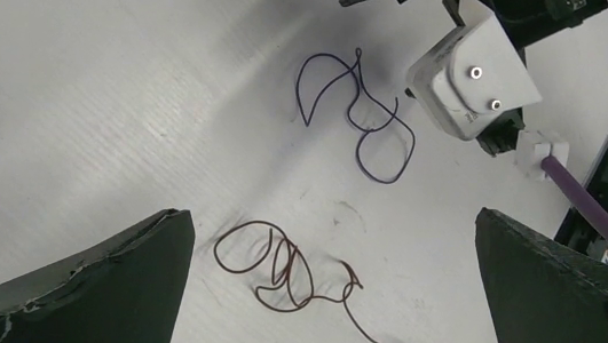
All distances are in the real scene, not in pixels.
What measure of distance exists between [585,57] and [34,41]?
0.55m

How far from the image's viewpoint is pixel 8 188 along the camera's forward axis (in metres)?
0.28

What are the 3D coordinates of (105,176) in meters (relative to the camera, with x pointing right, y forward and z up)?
(-0.115, 0.298, -0.003)

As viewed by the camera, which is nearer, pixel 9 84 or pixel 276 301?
pixel 9 84

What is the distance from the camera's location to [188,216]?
0.499 feet

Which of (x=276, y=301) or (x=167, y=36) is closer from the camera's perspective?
(x=167, y=36)

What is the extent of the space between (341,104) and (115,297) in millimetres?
295

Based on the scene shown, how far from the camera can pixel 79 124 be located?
291mm

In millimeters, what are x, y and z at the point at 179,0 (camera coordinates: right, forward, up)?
(-79, 318, 109)

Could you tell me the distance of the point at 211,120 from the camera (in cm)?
32.9

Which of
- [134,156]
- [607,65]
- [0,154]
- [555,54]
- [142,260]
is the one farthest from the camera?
[607,65]

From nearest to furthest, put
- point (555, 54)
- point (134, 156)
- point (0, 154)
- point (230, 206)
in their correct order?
point (0, 154) → point (134, 156) → point (230, 206) → point (555, 54)

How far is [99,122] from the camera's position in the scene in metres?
0.30

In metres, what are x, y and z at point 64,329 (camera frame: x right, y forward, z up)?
(-0.039, 0.084, -0.026)

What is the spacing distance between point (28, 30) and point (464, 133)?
23.8cm

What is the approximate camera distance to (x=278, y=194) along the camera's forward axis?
354mm

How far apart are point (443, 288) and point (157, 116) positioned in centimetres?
28.4

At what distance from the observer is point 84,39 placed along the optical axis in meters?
0.29

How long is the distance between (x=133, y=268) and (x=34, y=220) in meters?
0.20

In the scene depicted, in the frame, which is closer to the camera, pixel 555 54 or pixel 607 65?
pixel 555 54

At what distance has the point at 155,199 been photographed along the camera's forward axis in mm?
312

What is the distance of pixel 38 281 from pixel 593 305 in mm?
96

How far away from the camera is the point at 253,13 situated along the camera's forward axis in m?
0.34
